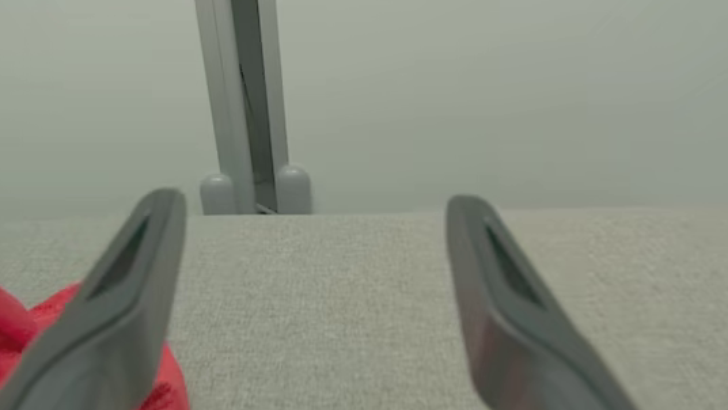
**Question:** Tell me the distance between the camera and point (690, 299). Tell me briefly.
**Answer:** I'd say 31.5 cm.

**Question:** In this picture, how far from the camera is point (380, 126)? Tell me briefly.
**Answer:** Close to 74.3 cm.

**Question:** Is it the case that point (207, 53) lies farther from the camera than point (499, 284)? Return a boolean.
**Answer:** True

